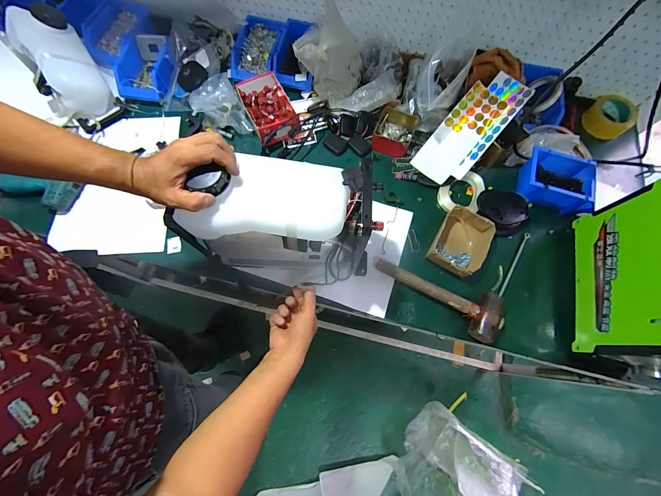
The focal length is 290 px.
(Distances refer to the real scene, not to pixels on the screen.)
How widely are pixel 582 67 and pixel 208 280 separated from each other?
1.49 metres

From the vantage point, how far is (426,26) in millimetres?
779

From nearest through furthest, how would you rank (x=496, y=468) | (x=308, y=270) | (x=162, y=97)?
(x=308, y=270) → (x=162, y=97) → (x=496, y=468)

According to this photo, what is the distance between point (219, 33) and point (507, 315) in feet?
3.67

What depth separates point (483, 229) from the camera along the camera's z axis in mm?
689

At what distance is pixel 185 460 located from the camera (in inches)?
13.59

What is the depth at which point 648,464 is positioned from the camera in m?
1.18

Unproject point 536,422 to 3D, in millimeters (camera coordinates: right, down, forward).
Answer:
(858, 725, 1221)

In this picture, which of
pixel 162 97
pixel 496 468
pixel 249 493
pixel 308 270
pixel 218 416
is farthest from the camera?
pixel 249 493

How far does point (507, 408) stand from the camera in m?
1.21

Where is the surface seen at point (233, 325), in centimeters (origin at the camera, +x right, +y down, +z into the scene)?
(-43.4, 34.5, 131.0)

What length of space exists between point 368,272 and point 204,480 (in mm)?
460

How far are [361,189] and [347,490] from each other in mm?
1195

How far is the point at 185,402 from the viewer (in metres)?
0.57

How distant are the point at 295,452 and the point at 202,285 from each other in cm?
80.6

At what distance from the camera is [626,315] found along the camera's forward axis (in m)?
0.55

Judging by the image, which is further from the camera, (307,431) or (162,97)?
(307,431)

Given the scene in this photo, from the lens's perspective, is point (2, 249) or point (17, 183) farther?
point (17, 183)

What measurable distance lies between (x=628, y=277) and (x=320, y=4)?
95.9 cm

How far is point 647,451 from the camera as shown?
120.1 cm

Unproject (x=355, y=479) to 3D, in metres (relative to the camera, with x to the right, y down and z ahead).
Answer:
(0.095, 0.881, 1.114)

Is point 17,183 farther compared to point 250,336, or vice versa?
point 250,336

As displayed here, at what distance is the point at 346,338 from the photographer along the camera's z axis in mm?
1290
